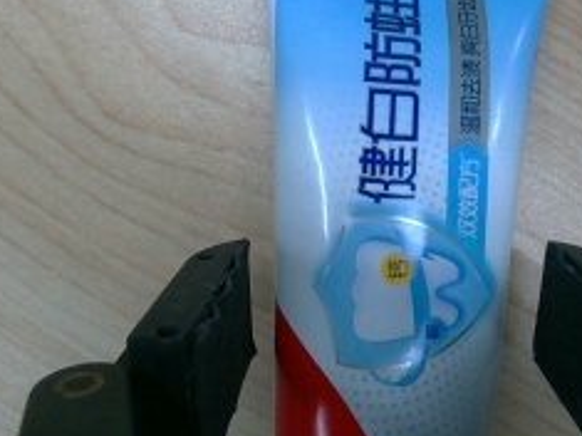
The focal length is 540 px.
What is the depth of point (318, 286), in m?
0.092
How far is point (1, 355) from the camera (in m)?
0.119
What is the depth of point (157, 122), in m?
0.117
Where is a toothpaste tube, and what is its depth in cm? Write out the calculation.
Position in the image: (409, 23)
Edges: (278, 245), (508, 245)
Size in the image = 508 - 278 = 230 px
True size ≈ 4.1 cm
Distance = focal length × true size / size in the image = 540 × 4.1 / 230 = 9.6 cm
